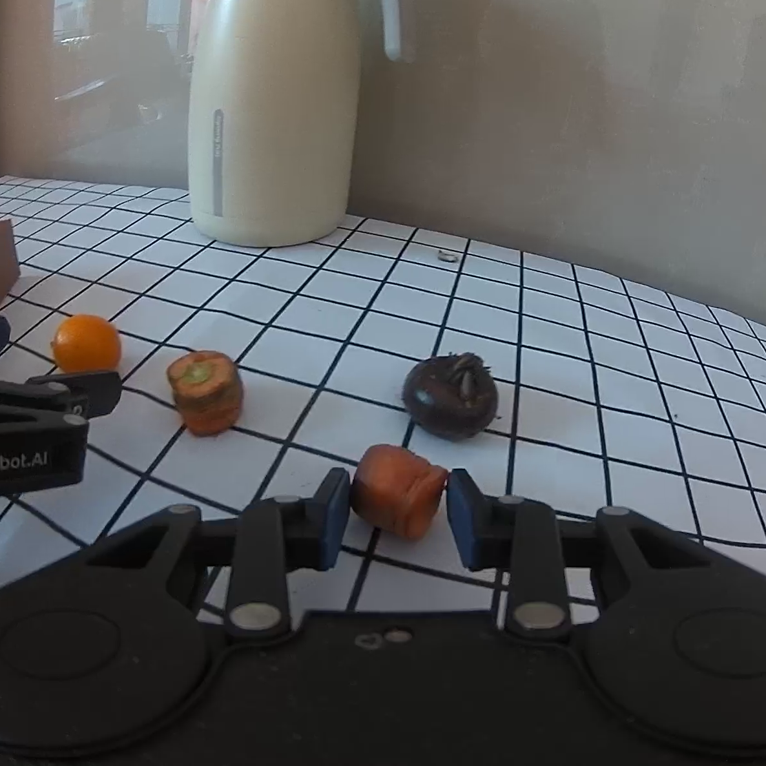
Query: Of the left or right border of the picture, which does the small orange fruit at pixel column 86, row 344 sit away from?
Result: Right
Query: Which direction should the small orange fruit at pixel column 86, row 344 be nudged, right or left, to bring it sideways toward the cream thermos jug in the picture?
Result: Right
Query: Would sliding the dark round fruit at pixel column 448, row 394 a little leftward in the image bring it nearer to the cream thermos jug?
Result: Yes
